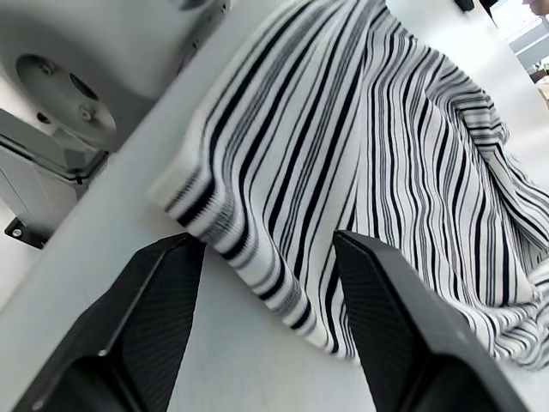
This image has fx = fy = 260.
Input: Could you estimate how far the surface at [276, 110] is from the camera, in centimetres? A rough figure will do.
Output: Around 12 cm.
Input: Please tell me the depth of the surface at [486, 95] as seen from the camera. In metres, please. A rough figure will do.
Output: That's 0.24 m.
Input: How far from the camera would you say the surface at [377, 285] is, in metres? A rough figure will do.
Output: That's 0.07 m.
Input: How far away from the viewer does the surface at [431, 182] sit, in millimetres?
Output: 186 mm from the camera.
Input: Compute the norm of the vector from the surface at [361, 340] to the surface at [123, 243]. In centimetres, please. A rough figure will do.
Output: About 8 cm apart.
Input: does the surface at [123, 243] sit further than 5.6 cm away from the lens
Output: Yes.
